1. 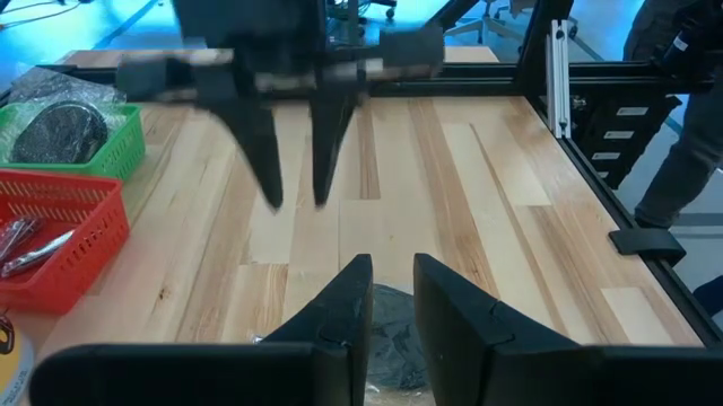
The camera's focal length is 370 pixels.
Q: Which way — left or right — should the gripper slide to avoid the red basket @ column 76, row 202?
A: right
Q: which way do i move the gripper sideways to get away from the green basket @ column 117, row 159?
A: right
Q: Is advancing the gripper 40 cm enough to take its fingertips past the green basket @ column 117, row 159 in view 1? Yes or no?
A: yes
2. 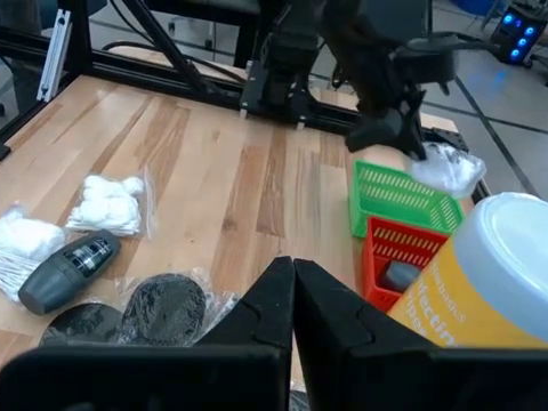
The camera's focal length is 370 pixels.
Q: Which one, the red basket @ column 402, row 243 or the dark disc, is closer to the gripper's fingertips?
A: the dark disc
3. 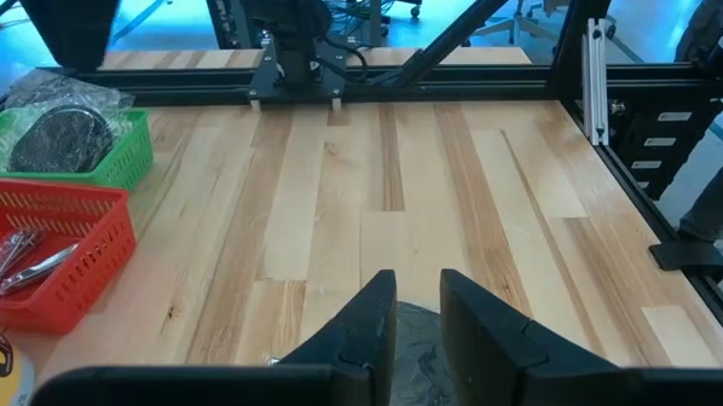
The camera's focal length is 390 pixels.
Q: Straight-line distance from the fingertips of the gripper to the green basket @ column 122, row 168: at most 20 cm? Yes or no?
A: no
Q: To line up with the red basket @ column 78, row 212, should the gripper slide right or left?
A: left
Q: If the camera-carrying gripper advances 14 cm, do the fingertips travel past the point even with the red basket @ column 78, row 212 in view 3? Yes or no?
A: no
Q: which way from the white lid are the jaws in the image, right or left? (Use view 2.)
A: left
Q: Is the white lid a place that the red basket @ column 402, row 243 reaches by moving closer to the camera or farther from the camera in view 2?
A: closer
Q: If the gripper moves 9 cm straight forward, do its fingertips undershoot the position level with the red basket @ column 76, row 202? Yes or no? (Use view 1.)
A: yes
